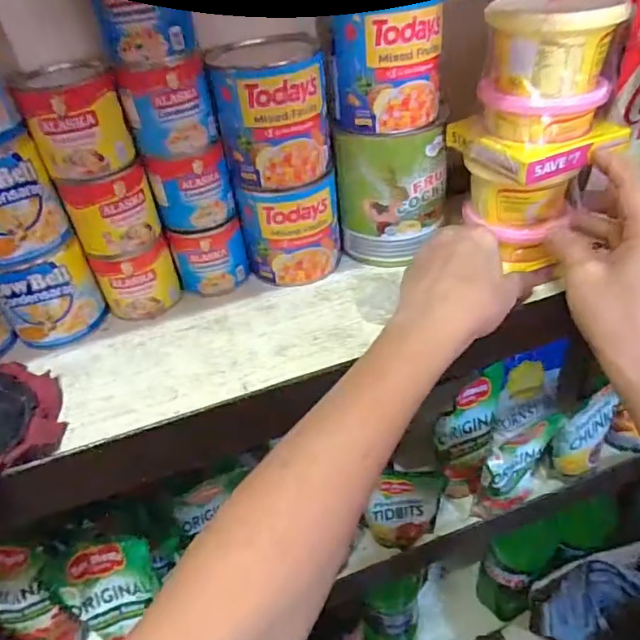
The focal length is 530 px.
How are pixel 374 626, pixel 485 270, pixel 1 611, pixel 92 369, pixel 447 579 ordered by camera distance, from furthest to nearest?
pixel 447 579, pixel 374 626, pixel 1 611, pixel 92 369, pixel 485 270

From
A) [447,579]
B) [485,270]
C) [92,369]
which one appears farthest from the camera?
[447,579]

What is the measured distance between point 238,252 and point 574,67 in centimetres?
28.2

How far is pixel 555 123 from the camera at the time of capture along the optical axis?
0.35m

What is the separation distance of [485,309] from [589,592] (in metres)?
0.62

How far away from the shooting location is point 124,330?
44.4 cm

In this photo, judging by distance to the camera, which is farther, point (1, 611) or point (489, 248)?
point (1, 611)

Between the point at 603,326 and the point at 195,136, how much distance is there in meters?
0.31

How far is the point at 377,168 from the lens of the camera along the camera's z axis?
41.2 centimetres

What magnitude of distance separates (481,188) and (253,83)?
0.19m

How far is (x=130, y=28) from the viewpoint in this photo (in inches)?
12.93

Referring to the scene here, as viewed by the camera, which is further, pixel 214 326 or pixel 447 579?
pixel 447 579

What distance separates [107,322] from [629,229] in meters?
0.40

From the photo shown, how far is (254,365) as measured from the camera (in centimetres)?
39.2

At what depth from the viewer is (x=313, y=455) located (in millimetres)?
263

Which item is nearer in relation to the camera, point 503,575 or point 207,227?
point 207,227

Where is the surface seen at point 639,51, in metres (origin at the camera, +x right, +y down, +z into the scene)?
(0.209, -0.176, 0.347)

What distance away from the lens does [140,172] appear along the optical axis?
398mm

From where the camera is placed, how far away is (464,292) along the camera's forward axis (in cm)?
32.6

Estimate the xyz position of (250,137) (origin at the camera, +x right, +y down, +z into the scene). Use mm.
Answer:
(-50, -132, 385)

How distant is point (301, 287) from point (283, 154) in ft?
0.38

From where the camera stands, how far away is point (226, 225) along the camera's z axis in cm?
44.0

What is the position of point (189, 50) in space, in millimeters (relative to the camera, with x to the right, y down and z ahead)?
(-89, -183, 361)
